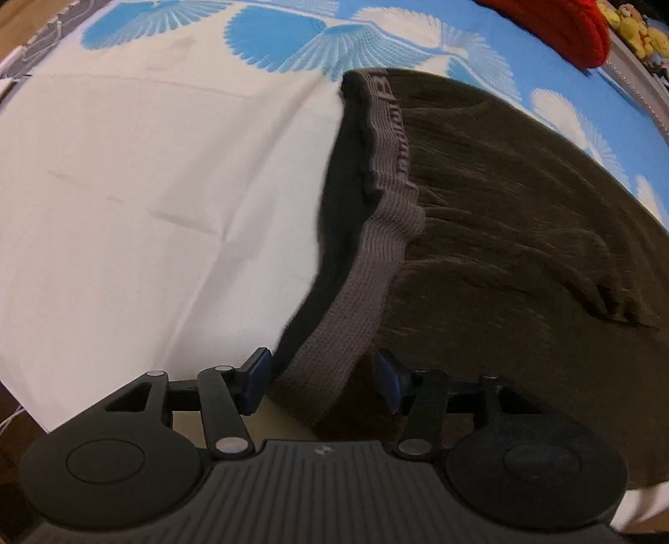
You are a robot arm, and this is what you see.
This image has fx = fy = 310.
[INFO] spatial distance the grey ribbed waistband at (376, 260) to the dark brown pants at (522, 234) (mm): 167
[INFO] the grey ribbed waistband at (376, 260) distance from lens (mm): 193
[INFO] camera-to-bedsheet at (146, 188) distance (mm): 225
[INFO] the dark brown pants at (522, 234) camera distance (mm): 250
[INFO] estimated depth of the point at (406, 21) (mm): 359
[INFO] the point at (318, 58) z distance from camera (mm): 296
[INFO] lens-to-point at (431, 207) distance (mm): 239
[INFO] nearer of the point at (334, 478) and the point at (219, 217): point at (334, 478)
